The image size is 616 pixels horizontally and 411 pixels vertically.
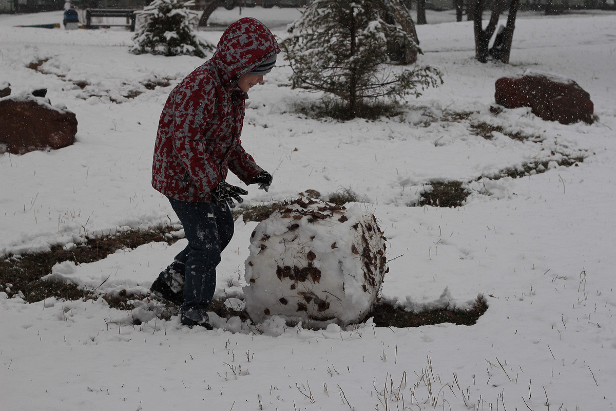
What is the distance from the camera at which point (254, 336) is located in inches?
141

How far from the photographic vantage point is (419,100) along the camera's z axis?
39.5 ft

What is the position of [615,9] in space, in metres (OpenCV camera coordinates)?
(23.67, -15.09, 39.81)

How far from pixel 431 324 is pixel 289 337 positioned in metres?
1.16

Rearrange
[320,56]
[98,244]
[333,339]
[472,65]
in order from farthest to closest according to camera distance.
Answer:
[472,65], [320,56], [98,244], [333,339]

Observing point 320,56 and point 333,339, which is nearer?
point 333,339

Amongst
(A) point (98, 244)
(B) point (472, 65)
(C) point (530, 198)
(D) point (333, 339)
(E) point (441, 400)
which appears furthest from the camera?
(B) point (472, 65)

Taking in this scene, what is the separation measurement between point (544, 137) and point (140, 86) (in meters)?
8.45

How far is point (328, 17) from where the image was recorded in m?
9.91

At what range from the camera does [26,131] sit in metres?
7.67

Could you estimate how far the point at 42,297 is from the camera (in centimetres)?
427

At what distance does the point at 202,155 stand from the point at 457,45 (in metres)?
20.5

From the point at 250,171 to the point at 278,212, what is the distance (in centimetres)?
37

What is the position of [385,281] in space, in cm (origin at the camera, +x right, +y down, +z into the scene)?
(70, 69, 469)

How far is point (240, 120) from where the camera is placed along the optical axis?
3562 millimetres

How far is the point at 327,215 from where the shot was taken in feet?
12.6

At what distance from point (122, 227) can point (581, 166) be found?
7.04 m

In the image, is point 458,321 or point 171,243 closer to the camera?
point 458,321

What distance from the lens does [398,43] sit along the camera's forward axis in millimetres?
10281

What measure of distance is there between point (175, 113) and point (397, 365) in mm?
2054

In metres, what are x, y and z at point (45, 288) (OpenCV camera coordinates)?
(-2.26, 0.72, 4.46)

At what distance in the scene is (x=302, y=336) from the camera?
3.54 metres

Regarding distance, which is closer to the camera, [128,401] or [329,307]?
[128,401]
